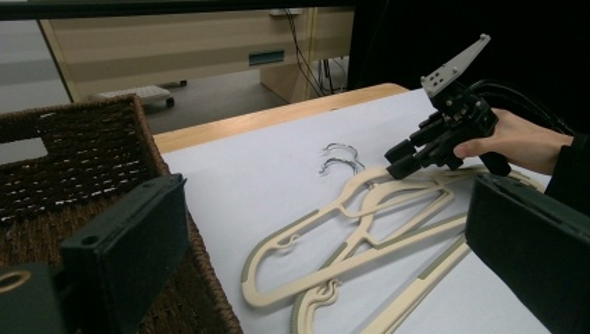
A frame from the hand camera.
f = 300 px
Input: Is the hooks seen at <341, 159> at less than 340 millimetres from the camera? (Y/N)
Output: N
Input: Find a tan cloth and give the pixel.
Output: not found
